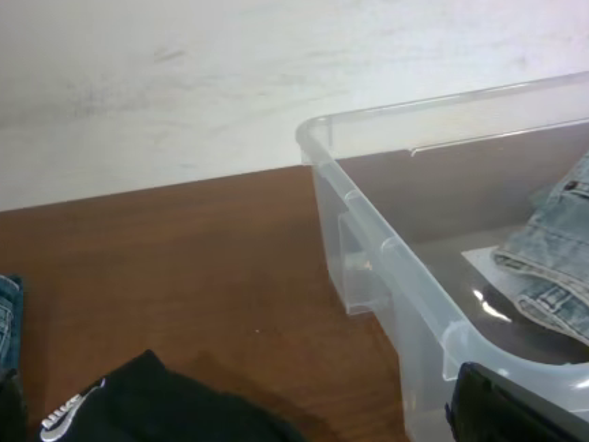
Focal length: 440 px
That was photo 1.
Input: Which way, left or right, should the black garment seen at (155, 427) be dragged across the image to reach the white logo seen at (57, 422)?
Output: left
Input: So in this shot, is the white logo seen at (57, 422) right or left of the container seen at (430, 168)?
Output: left
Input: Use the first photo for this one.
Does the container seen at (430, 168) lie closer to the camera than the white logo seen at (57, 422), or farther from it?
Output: farther
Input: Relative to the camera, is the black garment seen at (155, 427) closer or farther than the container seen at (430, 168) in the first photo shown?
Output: closer
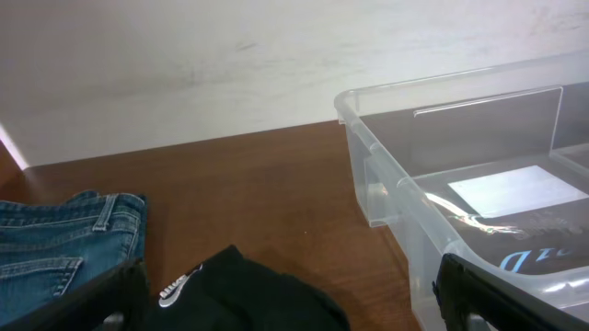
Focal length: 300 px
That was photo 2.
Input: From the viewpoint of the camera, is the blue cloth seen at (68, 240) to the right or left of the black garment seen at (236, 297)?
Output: left
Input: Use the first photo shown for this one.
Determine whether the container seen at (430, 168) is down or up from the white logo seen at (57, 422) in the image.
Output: up
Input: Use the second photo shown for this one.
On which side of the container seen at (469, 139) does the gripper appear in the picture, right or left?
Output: left
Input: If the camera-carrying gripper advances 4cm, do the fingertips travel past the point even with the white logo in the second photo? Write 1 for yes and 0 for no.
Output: 0
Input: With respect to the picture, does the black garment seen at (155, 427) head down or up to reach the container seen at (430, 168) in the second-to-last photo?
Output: up
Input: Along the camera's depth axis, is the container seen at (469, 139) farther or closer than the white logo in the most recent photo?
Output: farther
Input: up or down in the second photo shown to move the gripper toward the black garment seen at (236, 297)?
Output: down
